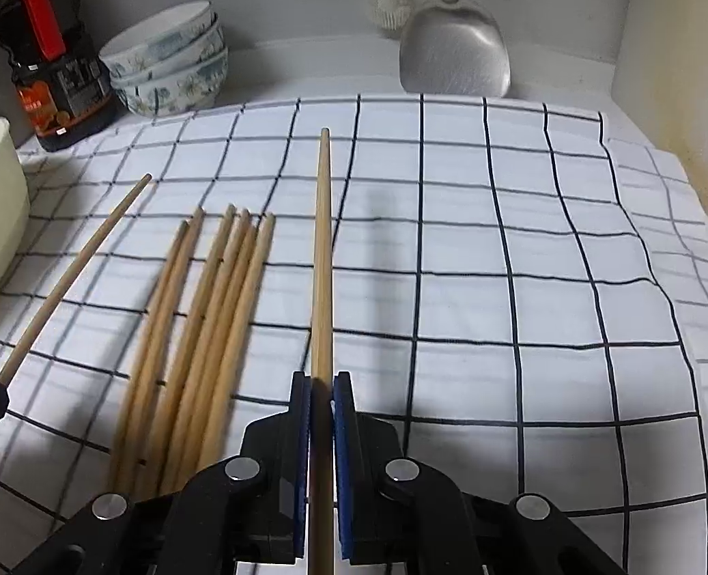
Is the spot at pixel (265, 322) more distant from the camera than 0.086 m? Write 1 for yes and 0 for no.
1
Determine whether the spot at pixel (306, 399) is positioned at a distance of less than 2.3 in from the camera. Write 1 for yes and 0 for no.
0
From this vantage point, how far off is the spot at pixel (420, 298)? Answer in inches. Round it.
Around 8 in
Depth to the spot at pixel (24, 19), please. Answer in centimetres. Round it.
Around 25 cm
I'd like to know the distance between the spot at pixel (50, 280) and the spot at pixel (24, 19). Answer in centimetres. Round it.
Around 29 cm
